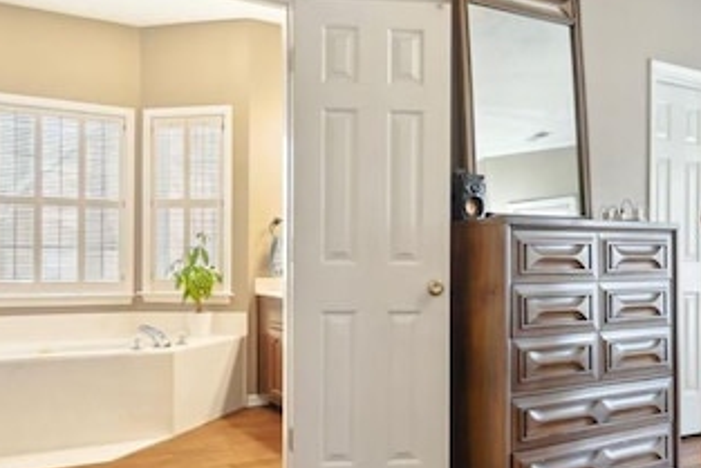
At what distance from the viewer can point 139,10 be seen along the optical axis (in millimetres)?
5062

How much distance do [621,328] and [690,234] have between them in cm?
151

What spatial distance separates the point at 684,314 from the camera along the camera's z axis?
3.74 m

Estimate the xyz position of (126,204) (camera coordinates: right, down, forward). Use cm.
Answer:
(-168, -21, 531)

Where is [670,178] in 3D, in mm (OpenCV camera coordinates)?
(1935, -335, 3824)

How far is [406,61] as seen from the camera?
269 centimetres

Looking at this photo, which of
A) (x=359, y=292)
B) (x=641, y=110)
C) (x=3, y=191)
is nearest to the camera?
(x=359, y=292)

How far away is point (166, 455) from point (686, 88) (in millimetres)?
3726

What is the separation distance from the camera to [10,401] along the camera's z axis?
3.76 m

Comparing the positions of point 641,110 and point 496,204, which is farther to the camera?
point 641,110

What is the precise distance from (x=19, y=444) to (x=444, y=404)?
8.25 feet

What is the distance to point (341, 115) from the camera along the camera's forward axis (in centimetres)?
264

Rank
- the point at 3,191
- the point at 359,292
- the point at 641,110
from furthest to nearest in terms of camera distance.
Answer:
the point at 3,191, the point at 641,110, the point at 359,292

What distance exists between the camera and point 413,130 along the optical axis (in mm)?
2670

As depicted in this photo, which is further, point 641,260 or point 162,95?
point 162,95

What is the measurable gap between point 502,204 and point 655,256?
72 centimetres

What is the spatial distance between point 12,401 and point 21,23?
2.80 m

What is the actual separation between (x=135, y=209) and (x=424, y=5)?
3.35 metres

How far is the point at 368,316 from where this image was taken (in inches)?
102

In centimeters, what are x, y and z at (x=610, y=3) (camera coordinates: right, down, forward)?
(143, -125, 356)

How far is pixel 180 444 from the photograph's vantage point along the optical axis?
3921 millimetres

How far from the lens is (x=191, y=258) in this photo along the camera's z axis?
16.5ft

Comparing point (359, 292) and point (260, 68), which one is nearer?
point (359, 292)
